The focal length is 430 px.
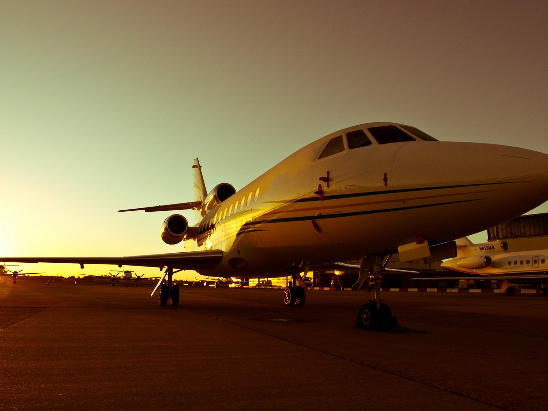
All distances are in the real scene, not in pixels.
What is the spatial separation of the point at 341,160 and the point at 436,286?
54.9m

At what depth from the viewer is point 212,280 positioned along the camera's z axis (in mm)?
78034

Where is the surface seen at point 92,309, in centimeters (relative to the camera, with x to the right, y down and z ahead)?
(-419, 240, 984)

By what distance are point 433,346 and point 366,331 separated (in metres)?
1.47

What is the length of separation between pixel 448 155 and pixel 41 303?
1085 centimetres

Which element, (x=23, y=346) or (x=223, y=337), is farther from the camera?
(x=223, y=337)

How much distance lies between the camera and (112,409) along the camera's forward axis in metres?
2.27

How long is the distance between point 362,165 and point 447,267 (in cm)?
3506

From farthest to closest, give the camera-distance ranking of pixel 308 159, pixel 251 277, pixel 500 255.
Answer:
pixel 500 255 → pixel 251 277 → pixel 308 159

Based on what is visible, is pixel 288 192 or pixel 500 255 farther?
pixel 500 255

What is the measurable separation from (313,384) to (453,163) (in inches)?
129

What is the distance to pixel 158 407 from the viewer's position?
231 centimetres

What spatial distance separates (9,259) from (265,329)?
8585mm

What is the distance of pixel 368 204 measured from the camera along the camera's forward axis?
5765 mm

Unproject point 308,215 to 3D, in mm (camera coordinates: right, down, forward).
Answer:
(539, 165, 6865)

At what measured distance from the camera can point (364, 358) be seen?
3974mm

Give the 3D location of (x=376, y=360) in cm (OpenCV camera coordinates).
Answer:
(90, 137, 386)

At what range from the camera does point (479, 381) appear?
3133mm

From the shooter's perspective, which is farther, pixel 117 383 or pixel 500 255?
pixel 500 255

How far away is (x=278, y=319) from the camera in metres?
8.24

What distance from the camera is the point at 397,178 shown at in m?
5.44

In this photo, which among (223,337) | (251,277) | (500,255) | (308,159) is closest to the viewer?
(223,337)

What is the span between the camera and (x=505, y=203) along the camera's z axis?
4747 millimetres
